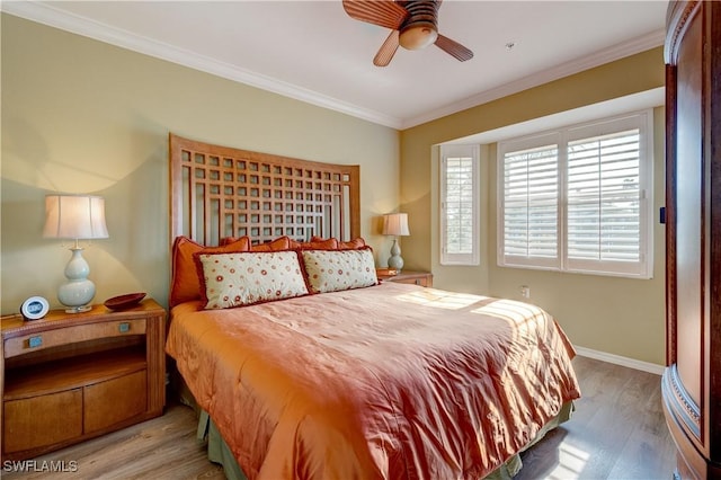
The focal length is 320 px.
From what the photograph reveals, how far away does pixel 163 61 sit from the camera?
2545mm

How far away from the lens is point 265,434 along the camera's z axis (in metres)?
1.09

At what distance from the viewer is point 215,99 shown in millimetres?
2801

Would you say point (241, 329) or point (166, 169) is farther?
point (166, 169)

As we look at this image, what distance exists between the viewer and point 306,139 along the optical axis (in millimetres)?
3406

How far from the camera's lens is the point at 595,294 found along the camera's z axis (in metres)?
3.15

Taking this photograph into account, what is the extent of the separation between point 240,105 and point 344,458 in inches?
116

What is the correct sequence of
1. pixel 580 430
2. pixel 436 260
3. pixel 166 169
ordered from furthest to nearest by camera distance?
pixel 436 260, pixel 166 169, pixel 580 430

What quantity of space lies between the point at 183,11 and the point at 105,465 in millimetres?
2760

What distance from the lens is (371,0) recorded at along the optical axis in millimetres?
1613

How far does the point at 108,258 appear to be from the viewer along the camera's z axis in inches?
91.6

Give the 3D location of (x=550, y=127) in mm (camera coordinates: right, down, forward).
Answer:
(1983, -1171, 3340)

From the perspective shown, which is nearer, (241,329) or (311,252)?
(241,329)

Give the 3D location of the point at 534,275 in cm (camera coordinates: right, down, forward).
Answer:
(196, 40, 359)

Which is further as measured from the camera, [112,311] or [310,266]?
[310,266]

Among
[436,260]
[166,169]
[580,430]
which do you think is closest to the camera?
[580,430]

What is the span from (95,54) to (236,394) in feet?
8.46

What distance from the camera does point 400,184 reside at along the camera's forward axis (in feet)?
14.4

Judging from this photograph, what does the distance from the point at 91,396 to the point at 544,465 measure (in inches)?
102

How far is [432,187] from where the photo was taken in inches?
158

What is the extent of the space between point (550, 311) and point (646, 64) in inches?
92.5

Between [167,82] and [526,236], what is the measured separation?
3792 mm

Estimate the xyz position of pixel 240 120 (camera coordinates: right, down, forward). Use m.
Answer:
(-1.11, -1.11, 2.95)
